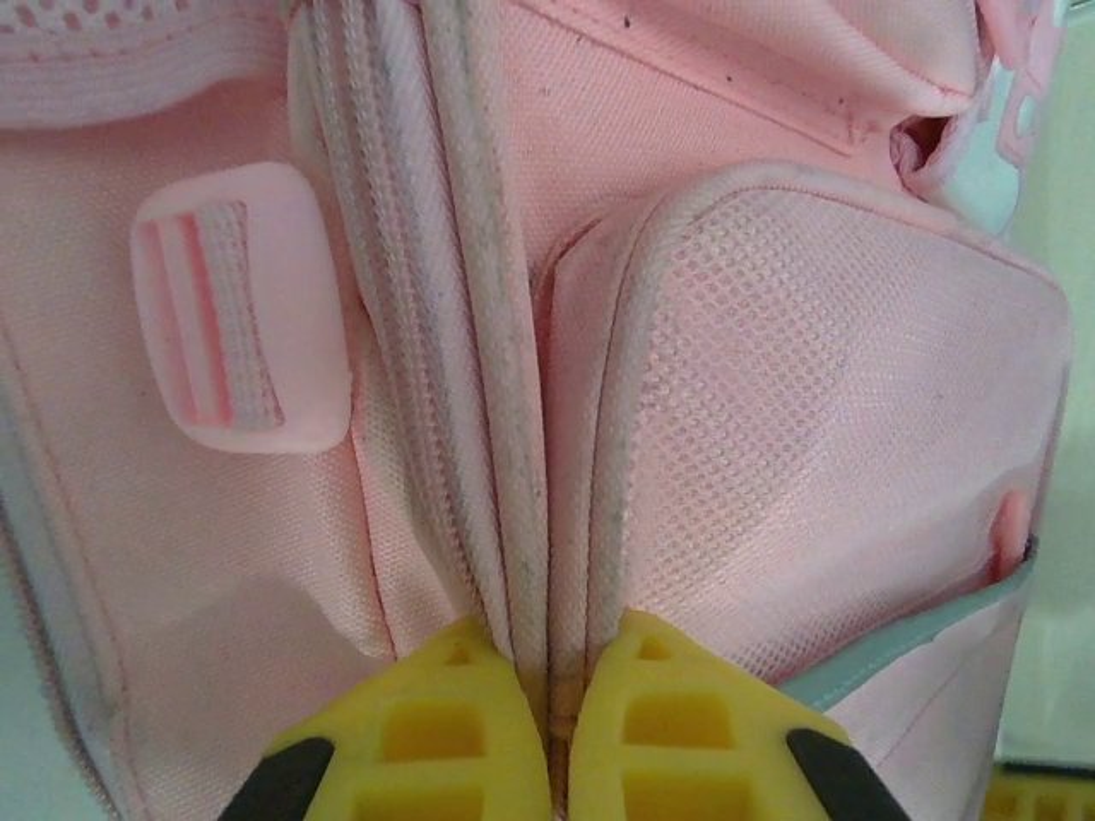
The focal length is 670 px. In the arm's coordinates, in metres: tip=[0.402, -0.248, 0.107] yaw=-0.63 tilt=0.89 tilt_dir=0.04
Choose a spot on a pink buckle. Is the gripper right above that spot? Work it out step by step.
Pink buckle: at (240, 308)
Going straight down, the gripper lands at: (422, 608)
Offset right in the picture ≈ -0.034 m
Offset up in the picture ≈ 0.048 m
Picture right, in the arm's axes = (cos(yaw), sin(yaw)) = (cos(-0.63), sin(-0.63)) = (0.808, -0.589)
Picture up, in the arm's axes = (-sin(yaw), cos(yaw)) = (0.589, 0.808)
Move = offset right · picture right + offset up · picture up = -0.034 · (0.808, -0.589) + 0.048 · (0.589, 0.808) = (0.001, 0.059) m
Goal = tip + move = (0.402, -0.248) + (0.001, 0.059) = (0.403, -0.189) m
Distance to move = √(0.001² + 0.059²) = 0.059 m
Lined up (within 0.02 m)? 0.059 ≥ 0.02, so no
